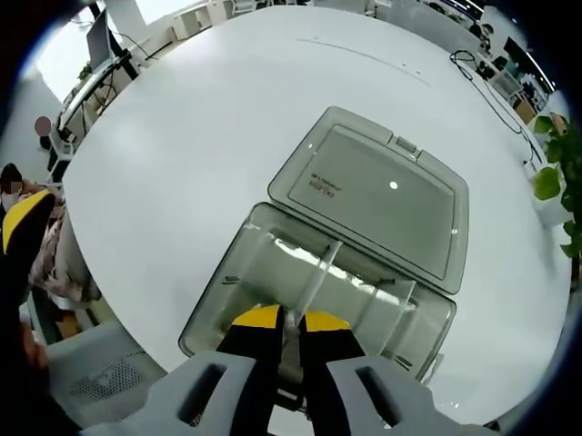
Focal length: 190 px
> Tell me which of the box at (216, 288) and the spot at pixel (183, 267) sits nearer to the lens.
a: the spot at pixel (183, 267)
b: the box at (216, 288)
b: the box at (216, 288)
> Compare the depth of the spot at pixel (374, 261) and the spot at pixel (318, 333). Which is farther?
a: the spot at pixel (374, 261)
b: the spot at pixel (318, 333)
a: the spot at pixel (374, 261)
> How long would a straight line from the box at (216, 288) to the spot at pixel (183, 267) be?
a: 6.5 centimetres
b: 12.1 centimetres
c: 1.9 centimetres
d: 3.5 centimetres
a: 6.5 centimetres
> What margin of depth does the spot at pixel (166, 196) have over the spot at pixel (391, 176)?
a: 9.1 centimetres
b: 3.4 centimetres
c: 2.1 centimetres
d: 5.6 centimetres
b: 3.4 centimetres
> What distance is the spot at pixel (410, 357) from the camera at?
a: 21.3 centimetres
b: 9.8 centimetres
b: 9.8 centimetres
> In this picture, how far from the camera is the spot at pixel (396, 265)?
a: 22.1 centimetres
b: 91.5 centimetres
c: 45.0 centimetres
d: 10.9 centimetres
d: 10.9 centimetres
